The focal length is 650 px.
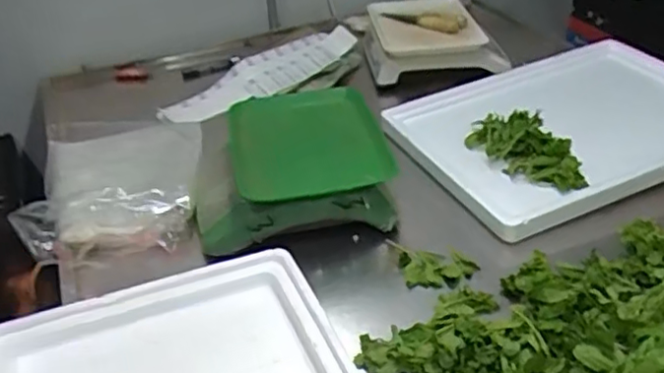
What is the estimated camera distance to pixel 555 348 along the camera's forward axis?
701mm

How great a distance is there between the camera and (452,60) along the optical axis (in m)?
1.31

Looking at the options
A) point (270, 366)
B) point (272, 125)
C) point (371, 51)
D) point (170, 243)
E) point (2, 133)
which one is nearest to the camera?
point (270, 366)

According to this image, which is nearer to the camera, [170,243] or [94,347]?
[94,347]

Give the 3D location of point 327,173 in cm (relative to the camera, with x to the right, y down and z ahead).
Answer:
(-0.8, -2.3, 118.7)

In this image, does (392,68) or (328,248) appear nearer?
(328,248)

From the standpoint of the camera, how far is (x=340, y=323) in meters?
0.83

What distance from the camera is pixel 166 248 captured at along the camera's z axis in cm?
87.4

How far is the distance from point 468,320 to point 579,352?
6.77 inches

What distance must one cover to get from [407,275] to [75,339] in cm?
41.8

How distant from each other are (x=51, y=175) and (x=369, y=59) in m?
0.77

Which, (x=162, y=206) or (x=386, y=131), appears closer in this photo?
(x=162, y=206)

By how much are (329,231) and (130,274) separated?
0.29 meters

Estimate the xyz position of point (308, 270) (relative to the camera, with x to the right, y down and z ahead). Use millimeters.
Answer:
(-33, 119, 930)

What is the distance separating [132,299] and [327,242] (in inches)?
11.37

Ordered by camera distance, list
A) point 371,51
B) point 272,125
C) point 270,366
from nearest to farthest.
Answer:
point 270,366, point 272,125, point 371,51

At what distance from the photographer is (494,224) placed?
908 mm

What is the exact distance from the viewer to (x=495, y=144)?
105.6 cm

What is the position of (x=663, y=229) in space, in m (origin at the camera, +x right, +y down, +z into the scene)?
(0.429, 0.056, 0.842)

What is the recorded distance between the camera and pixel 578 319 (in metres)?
0.71

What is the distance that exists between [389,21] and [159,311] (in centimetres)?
90.8

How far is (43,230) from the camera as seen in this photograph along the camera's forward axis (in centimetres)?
91.1

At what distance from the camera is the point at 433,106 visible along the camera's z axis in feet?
3.97
